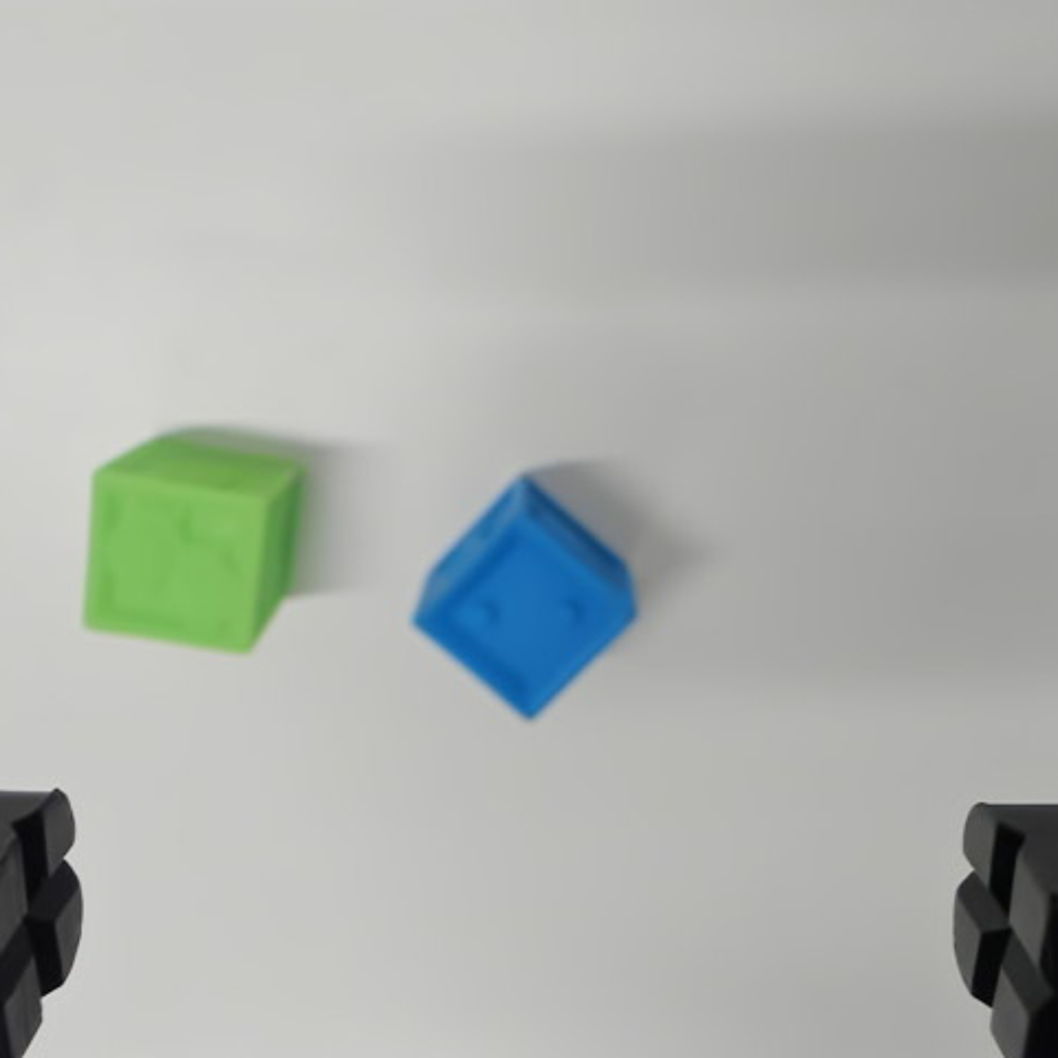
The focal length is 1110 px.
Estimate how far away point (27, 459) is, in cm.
40.6
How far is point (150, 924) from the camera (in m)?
0.454
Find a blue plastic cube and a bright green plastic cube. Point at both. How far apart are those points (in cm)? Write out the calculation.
Blue plastic cube: pixel (527, 600), depth ≈ 36.4 cm
Bright green plastic cube: pixel (195, 534), depth ≈ 35.7 cm
Gap in the image plane ≈ 10.8 cm
Depth gap = 36.4 − 35.7 = 0.7 cm
Straight-line distance = √(gap in the image plane² + depth gap²) = √(10.8² + 0.7²) = 10.8 cm
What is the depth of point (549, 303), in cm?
38.9
